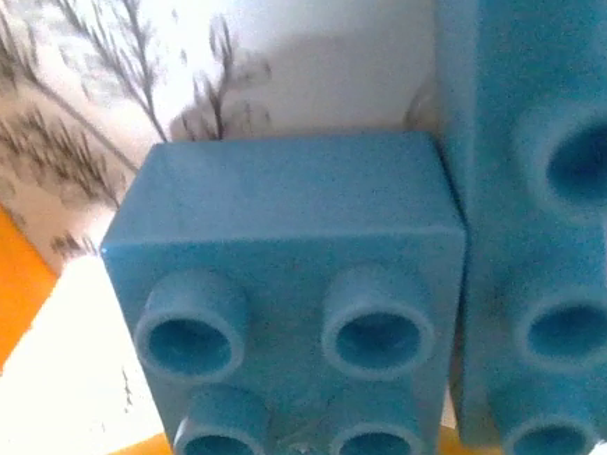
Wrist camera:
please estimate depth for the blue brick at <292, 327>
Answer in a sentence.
In camera coordinates, the blue brick at <292, 327> has a depth of 2.1in.

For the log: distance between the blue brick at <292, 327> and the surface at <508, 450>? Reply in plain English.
Straight-line distance, the blue brick at <292, 327> to the surface at <508, 450>: 1.0in.

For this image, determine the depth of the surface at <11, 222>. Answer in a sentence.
The camera is separated from the surface at <11, 222> by 2.8in.

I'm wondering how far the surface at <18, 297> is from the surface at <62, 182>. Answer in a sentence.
The 3D distance between the surface at <62, 182> and the surface at <18, 297> comes to 0.6in.

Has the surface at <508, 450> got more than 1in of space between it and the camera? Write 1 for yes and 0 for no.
1

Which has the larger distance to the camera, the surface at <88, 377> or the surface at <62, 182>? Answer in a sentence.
From the camera's viewpoint, the farther of the surface at <88, 377> and the surface at <62, 182> is the surface at <88, 377>.

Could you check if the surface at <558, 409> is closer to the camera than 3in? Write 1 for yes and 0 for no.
1

